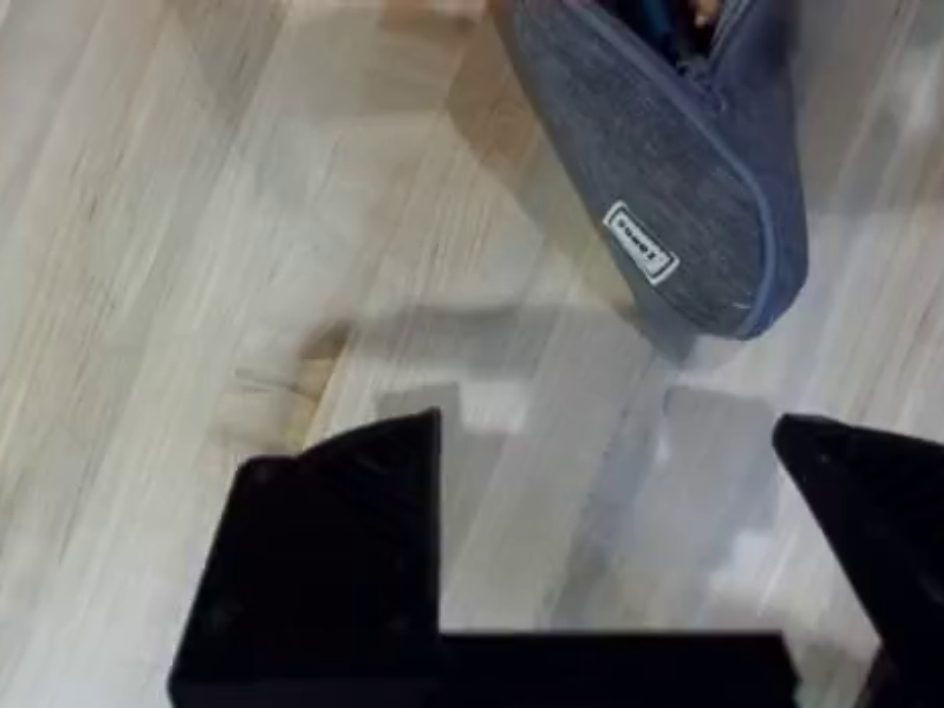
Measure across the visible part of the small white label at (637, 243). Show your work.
Physical size ≈ 3.8 cm
Endpoints: (607, 213), (668, 274)
Size in pixels = sqrt((668 - 607)^2 + (274 - 213)^2) = 86 px
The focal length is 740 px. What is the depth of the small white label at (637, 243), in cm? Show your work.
Depth = focal length * physical size / size in pixels = 740 * 3.8 / 86 = 32.7 cm
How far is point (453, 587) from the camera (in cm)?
35.7
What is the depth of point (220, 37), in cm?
37.1
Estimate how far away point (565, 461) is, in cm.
35.5
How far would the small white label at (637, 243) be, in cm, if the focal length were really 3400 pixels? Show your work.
Depth = focal length * physical size / size in pixels = 3400 * 3.8 / 86 = 150.2 cm
